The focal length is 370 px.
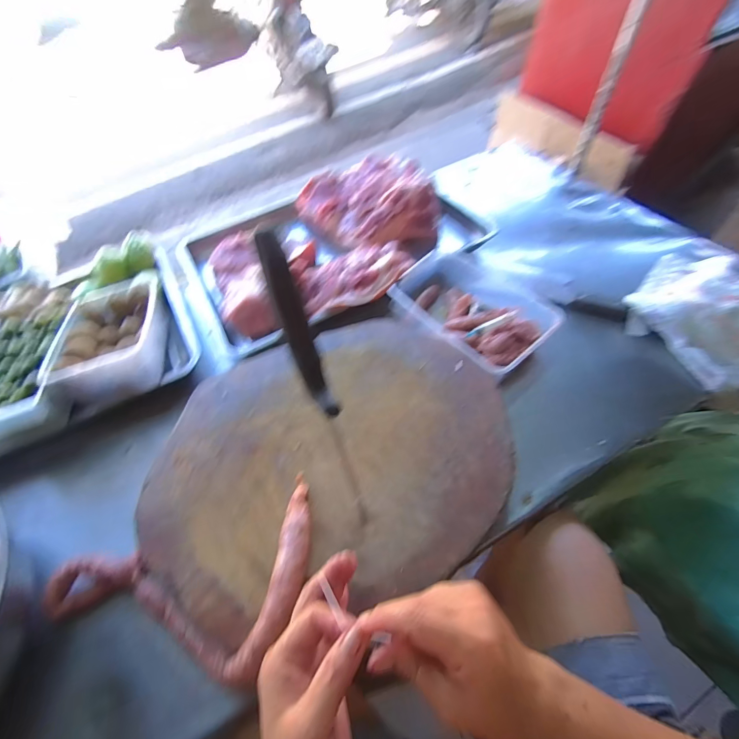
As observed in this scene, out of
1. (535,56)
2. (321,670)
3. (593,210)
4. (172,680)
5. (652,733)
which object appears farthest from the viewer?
(535,56)

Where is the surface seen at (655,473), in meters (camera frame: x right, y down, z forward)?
(0.463, 0.172, 0.627)

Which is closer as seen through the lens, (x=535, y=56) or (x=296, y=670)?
(x=296, y=670)

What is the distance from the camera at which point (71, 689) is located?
0.40 meters

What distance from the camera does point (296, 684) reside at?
23.4cm

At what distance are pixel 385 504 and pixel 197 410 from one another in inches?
11.26

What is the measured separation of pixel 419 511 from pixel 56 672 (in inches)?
18.43

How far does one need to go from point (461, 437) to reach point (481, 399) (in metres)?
0.07

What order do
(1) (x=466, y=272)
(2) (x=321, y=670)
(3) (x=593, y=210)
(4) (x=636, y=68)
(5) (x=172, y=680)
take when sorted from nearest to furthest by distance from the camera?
(2) (x=321, y=670)
(5) (x=172, y=680)
(1) (x=466, y=272)
(3) (x=593, y=210)
(4) (x=636, y=68)

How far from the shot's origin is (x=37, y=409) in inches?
19.55

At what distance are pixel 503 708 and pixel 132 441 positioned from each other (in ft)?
2.06

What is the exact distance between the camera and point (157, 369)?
0.59m

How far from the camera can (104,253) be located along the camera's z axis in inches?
28.71

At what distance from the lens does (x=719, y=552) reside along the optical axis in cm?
55.7

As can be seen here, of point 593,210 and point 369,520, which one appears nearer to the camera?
point 369,520

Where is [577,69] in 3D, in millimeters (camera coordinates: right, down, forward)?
(756, -1098, 1470)

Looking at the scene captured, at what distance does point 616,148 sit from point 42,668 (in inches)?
73.57

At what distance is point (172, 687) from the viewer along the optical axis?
38.9 cm

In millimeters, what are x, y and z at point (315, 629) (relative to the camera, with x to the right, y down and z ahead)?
(-39, 185, 252)

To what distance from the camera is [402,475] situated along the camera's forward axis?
0.44 m

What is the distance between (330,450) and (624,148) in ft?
4.88

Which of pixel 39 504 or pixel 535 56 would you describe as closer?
pixel 39 504

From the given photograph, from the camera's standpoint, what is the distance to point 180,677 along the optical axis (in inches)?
15.44
